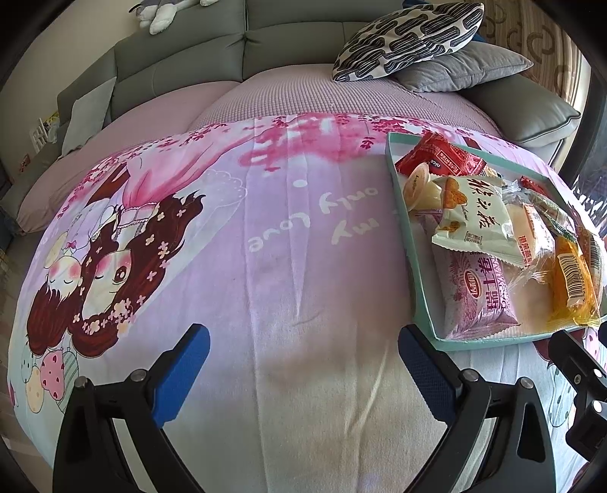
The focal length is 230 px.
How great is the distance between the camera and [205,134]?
320 millimetres

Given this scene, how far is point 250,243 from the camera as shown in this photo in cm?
18.7

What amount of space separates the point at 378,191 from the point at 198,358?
0.203 meters

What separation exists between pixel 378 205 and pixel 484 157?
189 millimetres

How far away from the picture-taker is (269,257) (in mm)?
177

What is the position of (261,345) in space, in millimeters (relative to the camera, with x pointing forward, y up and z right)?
(141, -54, -26)

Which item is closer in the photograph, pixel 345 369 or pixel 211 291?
pixel 345 369

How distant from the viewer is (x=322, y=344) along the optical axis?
5.48 inches

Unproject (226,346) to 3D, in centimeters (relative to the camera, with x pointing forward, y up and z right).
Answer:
(14.2, -5.7, -5.0)

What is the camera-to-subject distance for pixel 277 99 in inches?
15.06

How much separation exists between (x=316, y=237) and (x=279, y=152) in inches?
5.71

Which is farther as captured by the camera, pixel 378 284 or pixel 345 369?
pixel 378 284

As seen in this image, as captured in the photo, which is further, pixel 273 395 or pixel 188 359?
pixel 273 395

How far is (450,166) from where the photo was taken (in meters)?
0.174

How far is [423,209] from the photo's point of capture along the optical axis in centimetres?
16.6

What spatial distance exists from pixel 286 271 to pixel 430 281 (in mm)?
107

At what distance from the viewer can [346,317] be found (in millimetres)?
147

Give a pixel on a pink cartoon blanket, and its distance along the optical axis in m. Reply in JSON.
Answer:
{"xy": [266, 235], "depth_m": 0.190}
